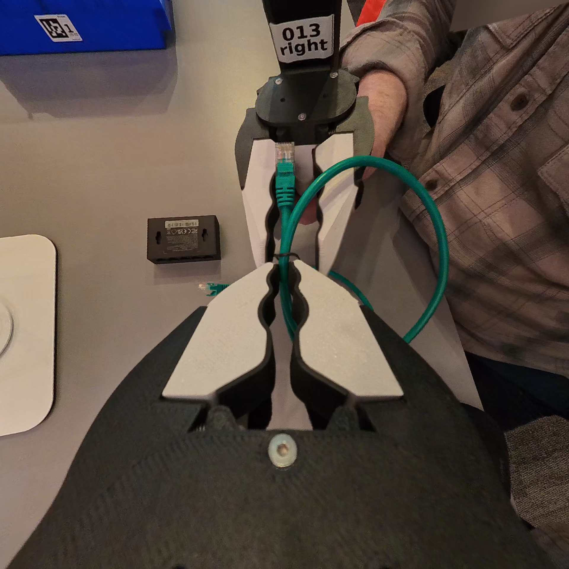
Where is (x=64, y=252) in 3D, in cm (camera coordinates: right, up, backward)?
(-27.8, 4.1, -30.1)

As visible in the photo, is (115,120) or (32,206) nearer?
(32,206)

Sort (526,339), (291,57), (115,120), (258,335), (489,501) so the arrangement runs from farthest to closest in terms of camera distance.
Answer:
(115,120)
(526,339)
(291,57)
(258,335)
(489,501)

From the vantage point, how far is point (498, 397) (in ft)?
1.13

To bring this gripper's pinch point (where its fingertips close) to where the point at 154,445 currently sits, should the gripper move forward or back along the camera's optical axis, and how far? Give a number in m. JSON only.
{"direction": "back", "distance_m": 0.090}

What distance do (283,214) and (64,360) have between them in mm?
313

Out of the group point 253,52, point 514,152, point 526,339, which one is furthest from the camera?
point 253,52

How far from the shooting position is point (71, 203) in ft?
1.03

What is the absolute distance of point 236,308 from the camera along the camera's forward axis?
9.3 cm

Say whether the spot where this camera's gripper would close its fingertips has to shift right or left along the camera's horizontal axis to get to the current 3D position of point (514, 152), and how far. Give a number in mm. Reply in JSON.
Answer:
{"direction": "right", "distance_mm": 219}

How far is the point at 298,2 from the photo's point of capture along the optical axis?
0.13 meters

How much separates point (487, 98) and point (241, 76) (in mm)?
338

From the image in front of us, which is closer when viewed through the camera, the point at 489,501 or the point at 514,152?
the point at 489,501

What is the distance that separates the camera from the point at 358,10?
4.148 feet

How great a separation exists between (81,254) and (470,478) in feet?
1.30

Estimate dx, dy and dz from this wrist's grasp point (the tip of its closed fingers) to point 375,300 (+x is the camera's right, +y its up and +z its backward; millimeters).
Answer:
(122, -32, -177)

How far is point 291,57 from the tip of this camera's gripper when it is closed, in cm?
15.2

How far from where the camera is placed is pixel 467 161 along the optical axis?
257 millimetres

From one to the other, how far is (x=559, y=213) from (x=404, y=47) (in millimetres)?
215

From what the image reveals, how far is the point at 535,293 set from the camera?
0.783ft

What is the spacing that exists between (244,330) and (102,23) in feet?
1.69

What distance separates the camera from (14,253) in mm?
292

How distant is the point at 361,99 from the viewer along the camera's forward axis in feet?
0.55

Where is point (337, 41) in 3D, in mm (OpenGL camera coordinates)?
(35, 160, -158)

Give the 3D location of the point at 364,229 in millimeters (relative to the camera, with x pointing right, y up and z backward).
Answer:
(115, 79, -340)

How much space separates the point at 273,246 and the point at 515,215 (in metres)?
0.25

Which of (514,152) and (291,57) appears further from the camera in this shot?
(514,152)
